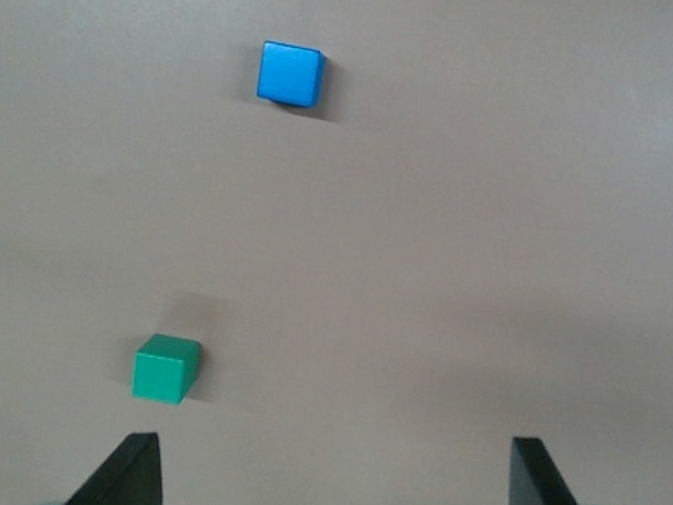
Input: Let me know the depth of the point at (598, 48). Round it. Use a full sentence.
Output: The distance from the camera to the point at (598, 48) is 54 centimeters.
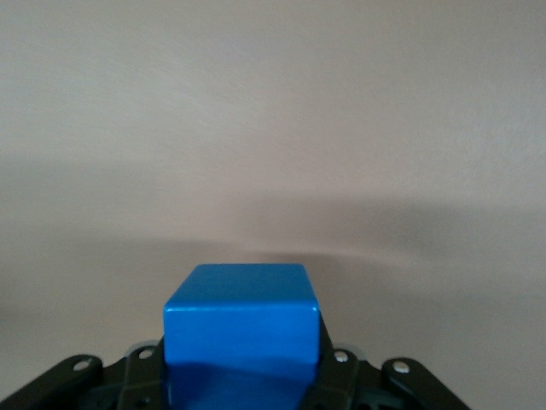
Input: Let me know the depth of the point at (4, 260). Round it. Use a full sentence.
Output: The distance from the camera to the point at (4, 260) is 22 centimeters.
